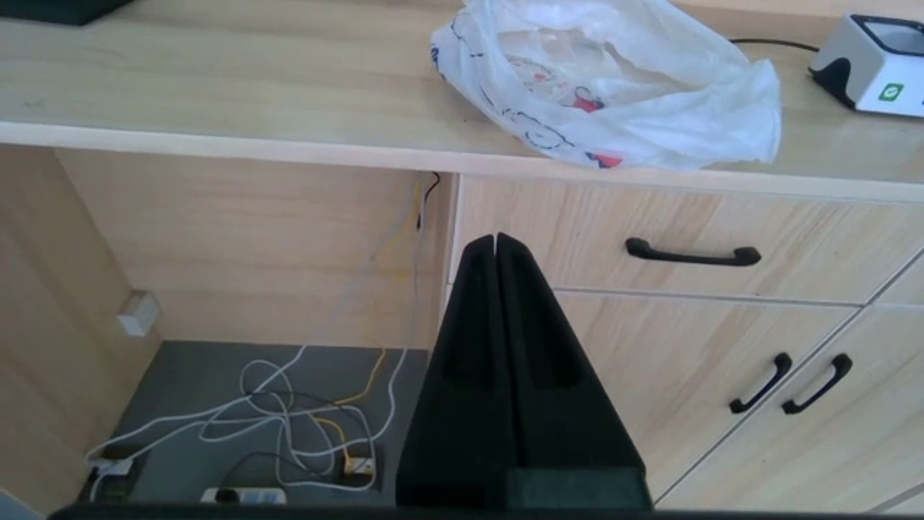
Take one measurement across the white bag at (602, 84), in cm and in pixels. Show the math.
True size ≈ 23.6 cm
Edges: (452, 84), (778, 84)
Size in pixels = 778 − 452 = 326 px
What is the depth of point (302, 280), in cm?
110.8
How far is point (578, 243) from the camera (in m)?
0.430
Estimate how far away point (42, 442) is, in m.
0.895
